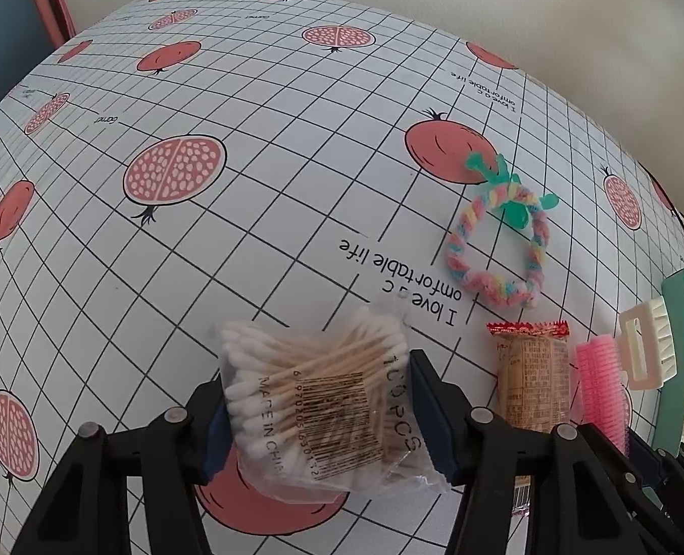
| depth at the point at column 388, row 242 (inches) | 6.1 |
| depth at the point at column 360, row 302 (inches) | 5.6 |
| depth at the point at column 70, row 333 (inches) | 4.7 |
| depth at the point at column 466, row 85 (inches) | 8.8 |
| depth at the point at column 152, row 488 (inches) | 1.8 |
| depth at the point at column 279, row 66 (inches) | 8.3 |
